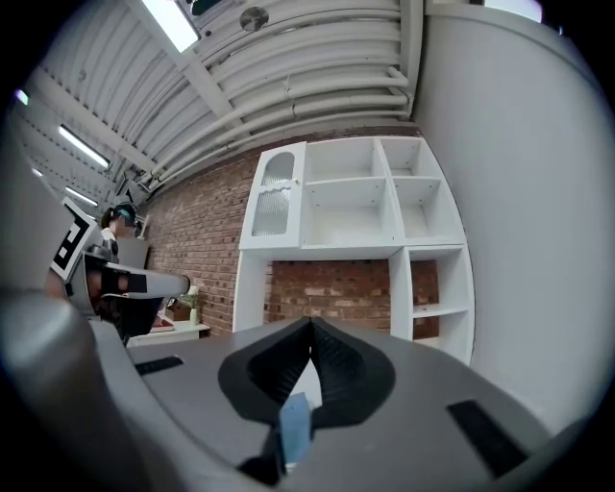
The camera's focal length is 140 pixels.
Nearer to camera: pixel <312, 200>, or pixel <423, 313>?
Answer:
pixel <423, 313>
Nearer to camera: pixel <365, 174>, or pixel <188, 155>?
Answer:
pixel <365, 174>
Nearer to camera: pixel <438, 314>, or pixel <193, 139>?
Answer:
pixel <438, 314>
